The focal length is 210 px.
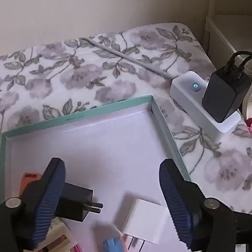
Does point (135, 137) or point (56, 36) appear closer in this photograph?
point (135, 137)

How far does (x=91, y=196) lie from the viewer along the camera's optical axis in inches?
8.93

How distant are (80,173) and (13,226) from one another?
20.4 cm

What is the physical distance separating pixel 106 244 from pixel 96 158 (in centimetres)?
12.1

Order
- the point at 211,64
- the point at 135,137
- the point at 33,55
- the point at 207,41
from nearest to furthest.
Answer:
1. the point at 135,137
2. the point at 211,64
3. the point at 33,55
4. the point at 207,41

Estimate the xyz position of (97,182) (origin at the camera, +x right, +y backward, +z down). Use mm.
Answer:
(-35, -257, 71)

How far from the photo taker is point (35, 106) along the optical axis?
0.33 m

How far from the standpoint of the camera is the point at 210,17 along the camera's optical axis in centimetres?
44.8

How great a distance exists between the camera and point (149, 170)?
26.3 cm

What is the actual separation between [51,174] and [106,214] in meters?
0.16

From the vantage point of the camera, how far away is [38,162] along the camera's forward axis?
0.27 metres

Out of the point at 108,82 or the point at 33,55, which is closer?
the point at 108,82

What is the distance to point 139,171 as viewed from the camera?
0.26m

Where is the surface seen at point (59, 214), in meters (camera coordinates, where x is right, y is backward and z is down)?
(-0.070, -0.209, 0.098)

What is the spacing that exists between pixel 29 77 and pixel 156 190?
0.31 metres

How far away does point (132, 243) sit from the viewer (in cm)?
21.4

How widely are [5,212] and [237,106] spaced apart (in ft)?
0.89

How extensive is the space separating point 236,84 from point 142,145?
0.14m

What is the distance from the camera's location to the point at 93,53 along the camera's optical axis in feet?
1.31

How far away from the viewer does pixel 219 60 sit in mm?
452

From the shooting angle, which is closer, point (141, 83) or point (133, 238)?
point (133, 238)

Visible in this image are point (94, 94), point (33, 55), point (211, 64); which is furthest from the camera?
point (33, 55)

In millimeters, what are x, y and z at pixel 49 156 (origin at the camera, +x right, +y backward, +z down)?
(-105, -278, 44)
